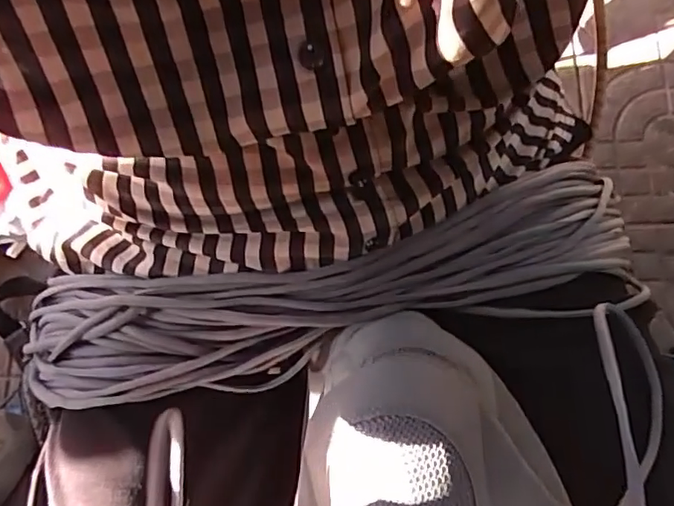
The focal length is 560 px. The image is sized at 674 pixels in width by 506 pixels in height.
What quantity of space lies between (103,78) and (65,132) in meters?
0.03

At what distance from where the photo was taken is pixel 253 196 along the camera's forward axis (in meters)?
0.30

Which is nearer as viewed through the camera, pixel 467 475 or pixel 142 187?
pixel 467 475

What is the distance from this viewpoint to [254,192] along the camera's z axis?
304 mm

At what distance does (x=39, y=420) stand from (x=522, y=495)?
0.56 metres

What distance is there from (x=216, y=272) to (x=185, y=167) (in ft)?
0.24

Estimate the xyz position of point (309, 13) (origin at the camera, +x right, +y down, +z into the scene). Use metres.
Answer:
(-0.012, -0.100, 0.233)

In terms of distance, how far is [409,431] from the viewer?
24.6 cm

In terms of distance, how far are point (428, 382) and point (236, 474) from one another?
6.60 inches

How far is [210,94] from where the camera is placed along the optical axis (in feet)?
0.82

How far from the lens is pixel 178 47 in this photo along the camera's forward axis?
24.2cm

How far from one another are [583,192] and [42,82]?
330mm

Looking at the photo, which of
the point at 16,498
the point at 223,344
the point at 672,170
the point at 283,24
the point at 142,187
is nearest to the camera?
the point at 283,24

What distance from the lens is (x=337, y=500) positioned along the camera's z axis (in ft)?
0.85

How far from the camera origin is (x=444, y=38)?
0.706ft

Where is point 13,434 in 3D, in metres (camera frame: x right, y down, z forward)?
(-0.366, 0.205, 0.631)

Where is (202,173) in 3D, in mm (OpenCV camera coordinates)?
(-71, -42, 296)

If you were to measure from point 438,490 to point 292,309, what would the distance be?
138mm

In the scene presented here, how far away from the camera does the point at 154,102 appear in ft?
0.81

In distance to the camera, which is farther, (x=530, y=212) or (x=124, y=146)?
(x=530, y=212)

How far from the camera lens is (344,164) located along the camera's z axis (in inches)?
11.55

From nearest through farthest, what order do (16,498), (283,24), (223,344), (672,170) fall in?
(283,24), (223,344), (16,498), (672,170)

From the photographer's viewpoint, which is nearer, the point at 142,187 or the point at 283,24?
the point at 283,24
